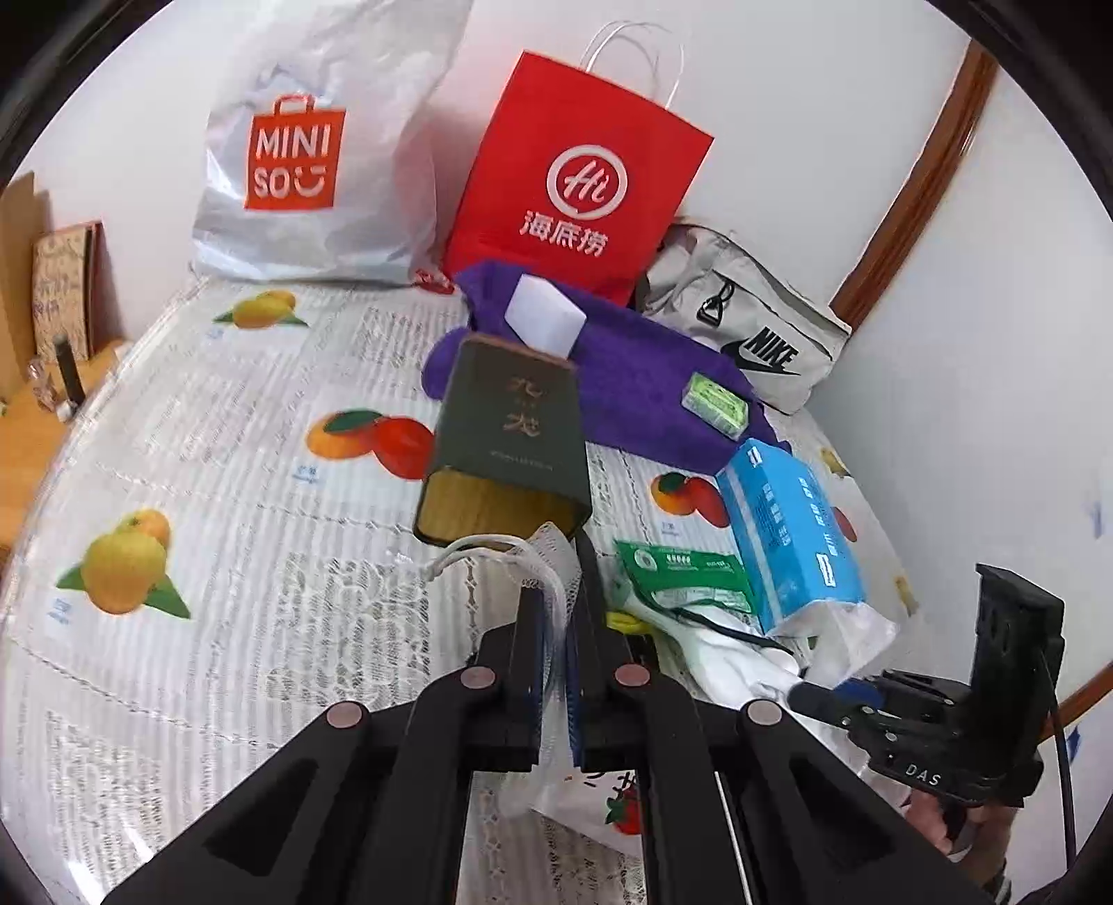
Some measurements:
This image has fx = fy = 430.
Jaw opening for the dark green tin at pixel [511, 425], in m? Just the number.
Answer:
0.077
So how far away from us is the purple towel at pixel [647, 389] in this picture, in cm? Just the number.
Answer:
41.6
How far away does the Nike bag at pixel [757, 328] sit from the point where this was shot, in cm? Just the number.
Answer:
47.7
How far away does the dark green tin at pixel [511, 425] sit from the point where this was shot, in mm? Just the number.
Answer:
210
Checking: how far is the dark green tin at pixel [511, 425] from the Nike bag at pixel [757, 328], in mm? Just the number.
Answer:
428
